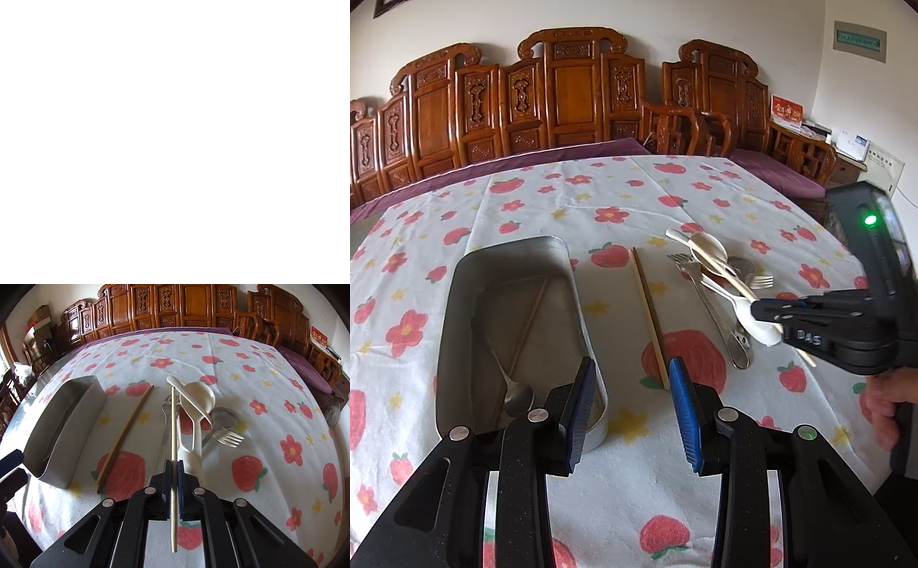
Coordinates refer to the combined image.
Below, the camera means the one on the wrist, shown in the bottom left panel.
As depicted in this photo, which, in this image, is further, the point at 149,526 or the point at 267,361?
the point at 267,361

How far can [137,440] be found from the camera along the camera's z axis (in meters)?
0.185

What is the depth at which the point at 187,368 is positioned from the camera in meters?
0.276

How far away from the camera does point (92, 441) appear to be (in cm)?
19.0

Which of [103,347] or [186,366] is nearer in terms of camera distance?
[186,366]

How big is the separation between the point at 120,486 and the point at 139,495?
96 millimetres

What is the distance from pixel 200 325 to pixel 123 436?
1.158 m

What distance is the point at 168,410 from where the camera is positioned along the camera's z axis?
211 millimetres

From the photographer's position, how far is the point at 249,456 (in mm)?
158

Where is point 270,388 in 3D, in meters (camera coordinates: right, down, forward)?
(0.213, -0.096, 0.233)

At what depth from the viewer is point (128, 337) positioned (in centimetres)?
49.2

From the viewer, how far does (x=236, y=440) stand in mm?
172

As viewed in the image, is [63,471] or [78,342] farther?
[78,342]

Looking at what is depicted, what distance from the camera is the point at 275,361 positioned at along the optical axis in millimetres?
312

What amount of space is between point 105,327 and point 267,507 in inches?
64.35

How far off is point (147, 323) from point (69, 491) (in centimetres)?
131.4

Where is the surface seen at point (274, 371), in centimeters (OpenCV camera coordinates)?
(28.5, -17.1, 27.4)

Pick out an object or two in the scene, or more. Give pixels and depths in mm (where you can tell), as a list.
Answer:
- metal spoon bowl [225,417]: 190 mm
- metal fork [228,438]: 174 mm
- pale chopstick [173,423]
